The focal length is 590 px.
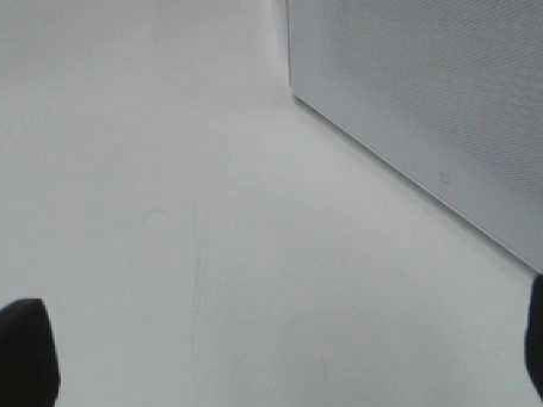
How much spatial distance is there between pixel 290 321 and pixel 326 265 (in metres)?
0.05

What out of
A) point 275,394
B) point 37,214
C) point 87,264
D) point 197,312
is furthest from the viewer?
point 37,214

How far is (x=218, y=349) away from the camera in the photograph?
1.277ft

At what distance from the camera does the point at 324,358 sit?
0.38m

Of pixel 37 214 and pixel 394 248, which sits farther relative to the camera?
pixel 37 214

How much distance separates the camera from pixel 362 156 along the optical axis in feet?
1.60

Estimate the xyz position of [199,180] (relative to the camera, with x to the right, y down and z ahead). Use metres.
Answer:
(-0.059, -0.019, 0.483)

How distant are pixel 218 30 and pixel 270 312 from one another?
337 mm

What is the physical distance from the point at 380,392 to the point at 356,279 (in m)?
0.08

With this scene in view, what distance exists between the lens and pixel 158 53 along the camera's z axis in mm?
597

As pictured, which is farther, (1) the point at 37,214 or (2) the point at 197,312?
(1) the point at 37,214

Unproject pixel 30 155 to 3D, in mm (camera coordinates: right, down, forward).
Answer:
(-206, -41, 515)

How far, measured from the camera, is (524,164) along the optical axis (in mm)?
349

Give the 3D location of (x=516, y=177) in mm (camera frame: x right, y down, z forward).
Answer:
(152, -16, 361)

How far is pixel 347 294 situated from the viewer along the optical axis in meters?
0.41

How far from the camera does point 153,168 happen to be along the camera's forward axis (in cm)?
49.6

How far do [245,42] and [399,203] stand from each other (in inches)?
9.97

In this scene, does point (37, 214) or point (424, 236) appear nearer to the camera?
point (424, 236)

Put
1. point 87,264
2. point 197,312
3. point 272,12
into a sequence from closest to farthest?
1. point 197,312
2. point 87,264
3. point 272,12

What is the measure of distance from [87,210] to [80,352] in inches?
4.76

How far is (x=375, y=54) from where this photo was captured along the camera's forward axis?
40.4 cm

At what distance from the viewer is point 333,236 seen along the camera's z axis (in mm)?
438

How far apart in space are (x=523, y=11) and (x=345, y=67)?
162 millimetres
